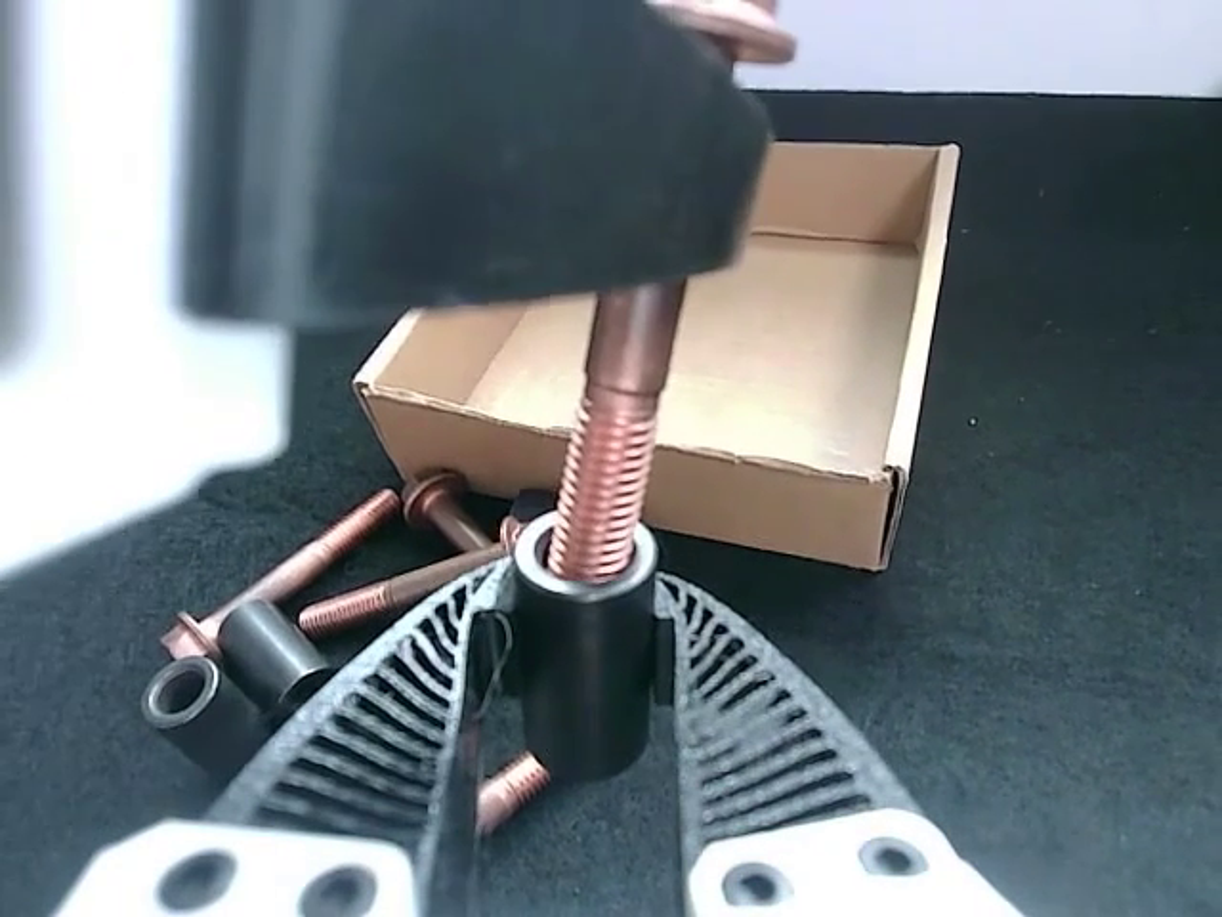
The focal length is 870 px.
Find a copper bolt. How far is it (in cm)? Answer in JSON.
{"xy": [193, 639], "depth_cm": 24.8}
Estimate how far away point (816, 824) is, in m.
0.079
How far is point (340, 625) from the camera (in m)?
0.251
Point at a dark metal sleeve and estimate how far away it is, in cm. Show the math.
Location: (583, 639)
Endpoints: (515, 646), (651, 649)
Span in the image = sqrt((651 - 515)**2 + (649 - 646)**2) = 136 px
Real span ~ 1.9 cm
Distance = focal length * real span / span in the image = 870 * 1.9 / 136 = 12.2 cm
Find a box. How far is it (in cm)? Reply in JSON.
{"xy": [791, 402], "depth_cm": 28.5}
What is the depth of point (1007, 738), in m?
0.206
